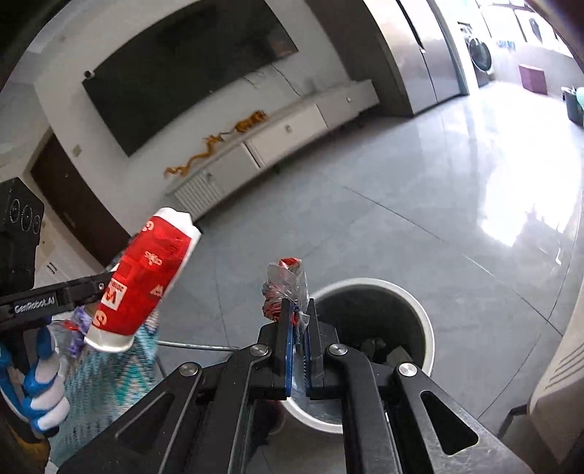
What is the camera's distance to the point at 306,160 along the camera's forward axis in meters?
1.591

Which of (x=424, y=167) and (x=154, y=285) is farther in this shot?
(x=424, y=167)

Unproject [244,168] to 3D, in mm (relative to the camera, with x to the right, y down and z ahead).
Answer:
(-354, -545, 1448)

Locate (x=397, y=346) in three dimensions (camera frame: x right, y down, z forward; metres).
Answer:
(0.191, 0.184, 0.365)

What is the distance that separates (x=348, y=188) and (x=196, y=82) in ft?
4.379

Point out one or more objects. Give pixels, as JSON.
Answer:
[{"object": "crumpled clear-and-red wrapper", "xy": [287, 288]}]

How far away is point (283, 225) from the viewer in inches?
43.36

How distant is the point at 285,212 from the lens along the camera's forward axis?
1.196 metres

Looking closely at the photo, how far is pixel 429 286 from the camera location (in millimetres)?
543

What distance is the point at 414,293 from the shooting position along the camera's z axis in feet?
1.821

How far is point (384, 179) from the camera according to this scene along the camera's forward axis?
39.13 inches

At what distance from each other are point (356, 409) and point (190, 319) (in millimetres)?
1060

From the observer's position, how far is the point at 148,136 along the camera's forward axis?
4.034ft

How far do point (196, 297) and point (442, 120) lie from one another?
1963mm

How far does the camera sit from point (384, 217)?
2.682 feet

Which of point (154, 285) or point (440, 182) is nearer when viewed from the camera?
point (154, 285)

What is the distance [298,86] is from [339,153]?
28.92 inches

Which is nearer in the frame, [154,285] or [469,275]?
[154,285]
